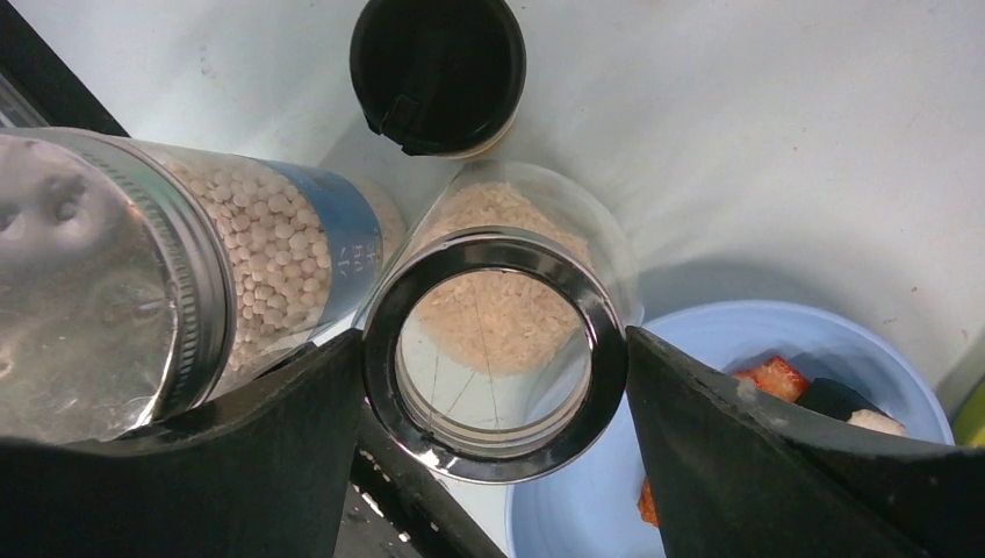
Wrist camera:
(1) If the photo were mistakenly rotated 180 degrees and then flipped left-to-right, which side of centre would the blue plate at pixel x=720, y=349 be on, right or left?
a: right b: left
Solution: a: right
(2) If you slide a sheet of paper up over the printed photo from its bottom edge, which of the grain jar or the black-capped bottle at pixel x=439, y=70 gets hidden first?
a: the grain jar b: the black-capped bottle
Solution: a: the grain jar
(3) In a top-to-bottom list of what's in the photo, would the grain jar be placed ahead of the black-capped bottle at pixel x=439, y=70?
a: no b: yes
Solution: a: no
